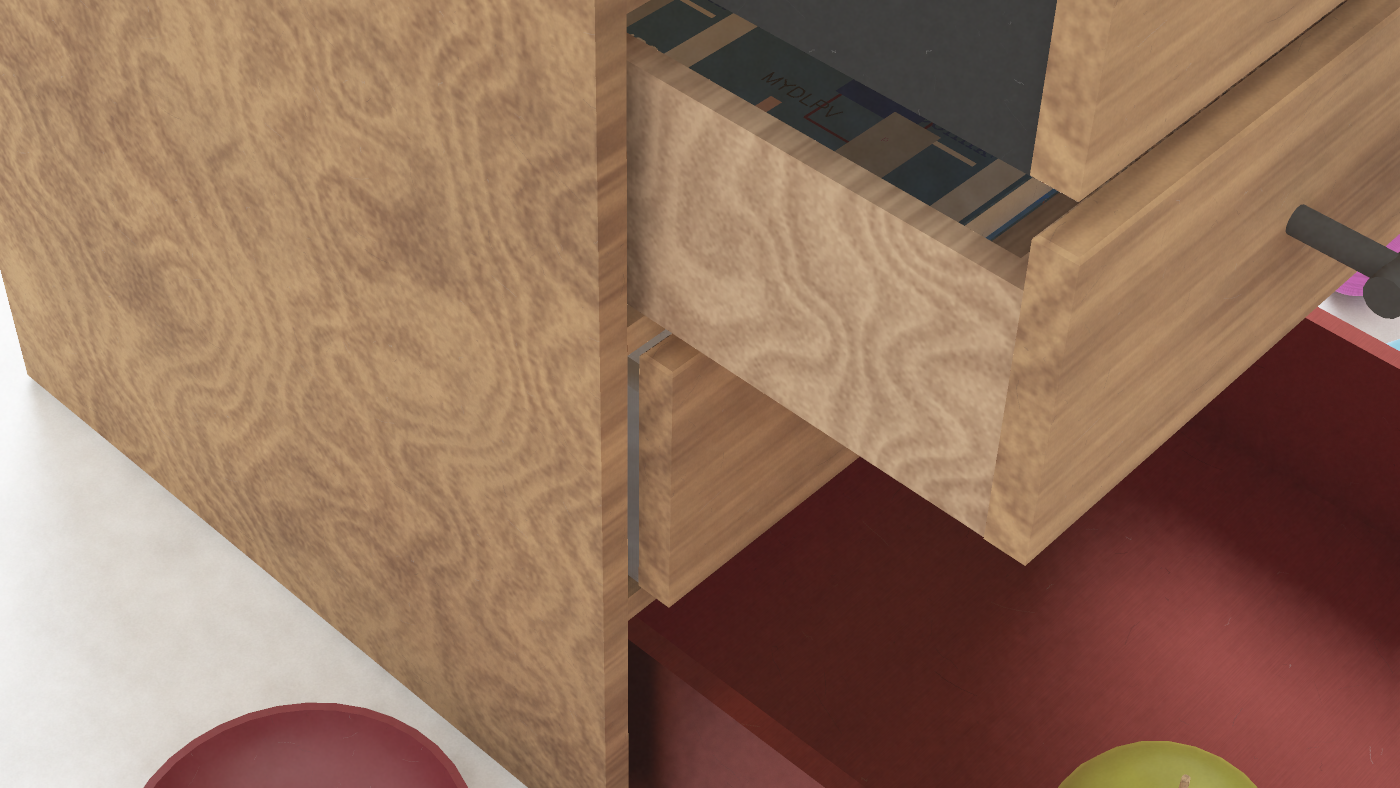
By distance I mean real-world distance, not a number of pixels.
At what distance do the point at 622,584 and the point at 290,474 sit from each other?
0.157 meters

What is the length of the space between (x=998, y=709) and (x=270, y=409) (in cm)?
25.9

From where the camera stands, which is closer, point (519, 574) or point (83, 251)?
point (519, 574)

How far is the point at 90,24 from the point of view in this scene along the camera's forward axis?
2.209 feet

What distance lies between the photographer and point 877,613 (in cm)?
77.4

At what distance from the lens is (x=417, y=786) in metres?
0.719

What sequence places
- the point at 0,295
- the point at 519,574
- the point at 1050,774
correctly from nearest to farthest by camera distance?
the point at 519,574 < the point at 1050,774 < the point at 0,295

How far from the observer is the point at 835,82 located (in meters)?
0.618

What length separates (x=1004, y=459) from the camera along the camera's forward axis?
49.7cm

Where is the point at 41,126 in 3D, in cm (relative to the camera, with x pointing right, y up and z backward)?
(-21.7, 8.8, -73.8)

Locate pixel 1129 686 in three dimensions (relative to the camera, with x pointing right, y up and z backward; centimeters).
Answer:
(14.4, -9.8, -75.3)

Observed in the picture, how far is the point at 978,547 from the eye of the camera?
2.616ft

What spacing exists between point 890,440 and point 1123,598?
0.924ft

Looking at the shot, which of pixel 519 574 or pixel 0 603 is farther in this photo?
pixel 0 603

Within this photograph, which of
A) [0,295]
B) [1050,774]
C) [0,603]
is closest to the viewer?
[1050,774]

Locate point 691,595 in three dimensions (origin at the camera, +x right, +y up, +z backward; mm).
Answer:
(-3, -70, -778)

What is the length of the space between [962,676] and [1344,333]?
178 millimetres

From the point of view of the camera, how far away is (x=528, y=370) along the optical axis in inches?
23.41

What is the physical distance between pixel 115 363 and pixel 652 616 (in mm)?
213

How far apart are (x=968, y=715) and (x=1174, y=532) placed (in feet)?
0.383

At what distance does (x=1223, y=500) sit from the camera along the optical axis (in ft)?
2.679

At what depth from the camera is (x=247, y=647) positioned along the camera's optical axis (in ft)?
2.547

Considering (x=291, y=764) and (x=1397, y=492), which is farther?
(x=1397, y=492)
